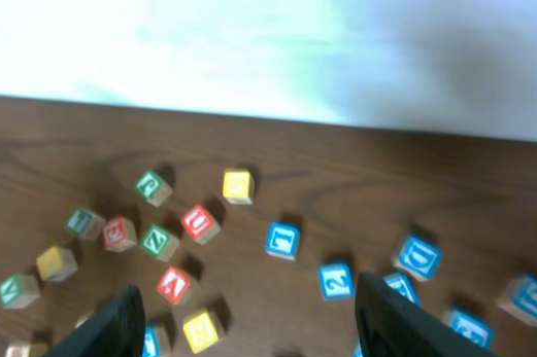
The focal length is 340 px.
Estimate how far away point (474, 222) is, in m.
0.343
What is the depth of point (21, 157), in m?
0.525
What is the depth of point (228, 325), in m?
0.366
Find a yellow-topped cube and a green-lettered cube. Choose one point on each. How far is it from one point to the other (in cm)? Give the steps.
Yellow-topped cube: pixel (238, 180), depth ≈ 38.7 cm
Green-lettered cube: pixel (161, 242), depth ≈ 38.5 cm
Gap in the image plane ≈ 11.4 cm
Depth gap = 38.7 - 38.5 = 0.2 cm
Straight-line distance = sqrt(gap in the image plane^2 + depth gap^2) = sqrt(11.4^2 + 0.2^2) = 11.4 cm
